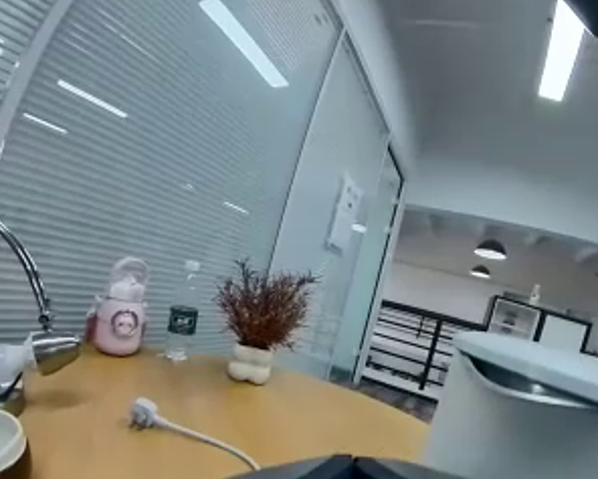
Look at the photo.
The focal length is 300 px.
Pixel (467, 73) sits 283cm from the camera.
Going straight from pixel (328, 433) to pixel (314, 83) covers 149cm.
The distance from pixel (421, 338) to pixel (138, 326) is 372cm.
